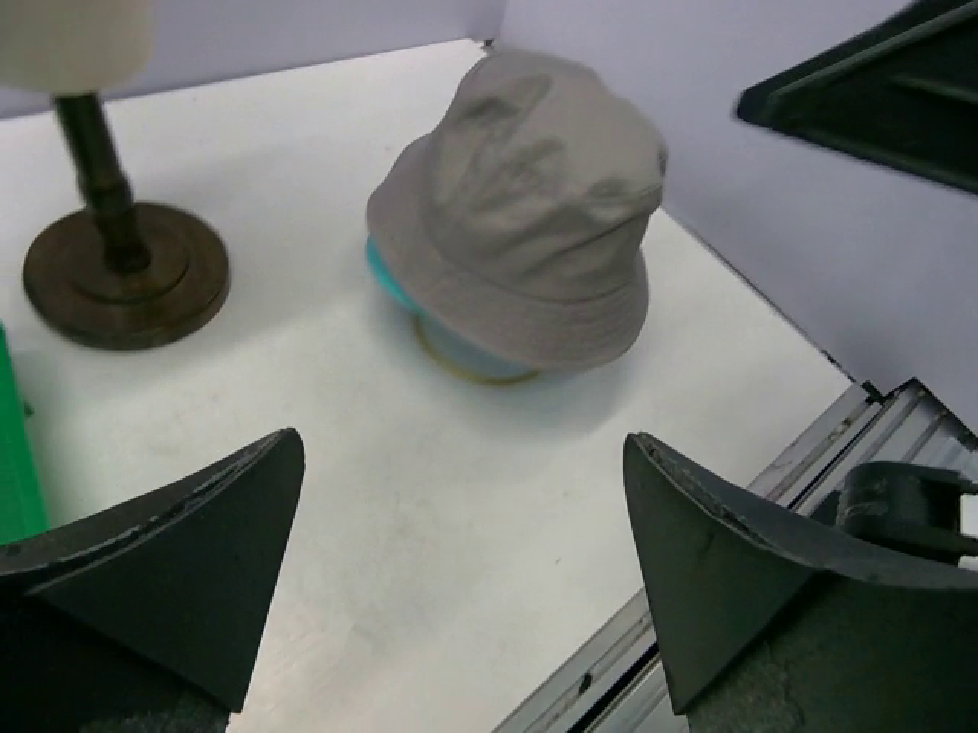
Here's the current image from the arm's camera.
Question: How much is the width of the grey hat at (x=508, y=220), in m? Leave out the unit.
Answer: 0.206

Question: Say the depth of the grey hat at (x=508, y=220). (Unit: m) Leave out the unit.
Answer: 0.380

